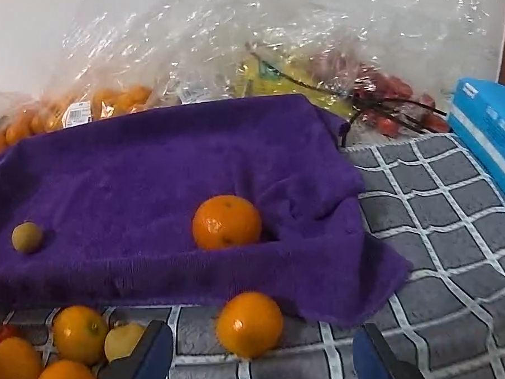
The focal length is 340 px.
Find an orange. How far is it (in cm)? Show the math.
Pixel: (250, 320)
Edges: (235, 354), (265, 295)
Size in the image = √((265 − 235)² + (354 − 295)²) = 66 px
True size ≈ 3.2 cm
Depth = focal length × true size / size in the image = 340 × 3.2 / 66 = 16.5 cm
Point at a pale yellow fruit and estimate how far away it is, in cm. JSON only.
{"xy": [120, 342], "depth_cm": 15.9}
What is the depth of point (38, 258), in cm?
22.9
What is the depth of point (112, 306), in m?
0.194
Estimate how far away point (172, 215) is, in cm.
25.2
